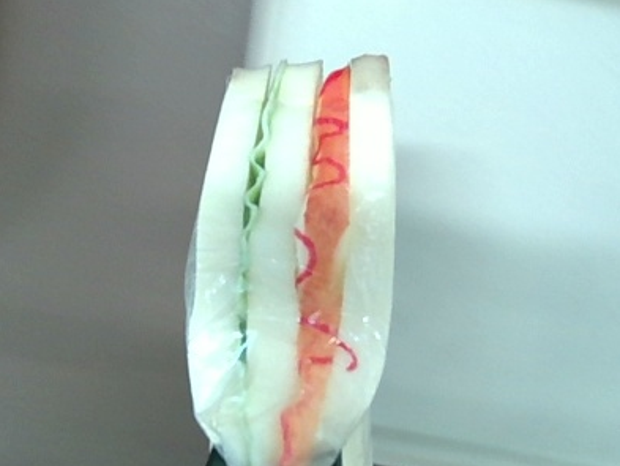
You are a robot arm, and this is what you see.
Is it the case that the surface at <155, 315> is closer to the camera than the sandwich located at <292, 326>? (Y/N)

N

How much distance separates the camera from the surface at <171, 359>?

Roughly 34.6 centimetres from the viewpoint.

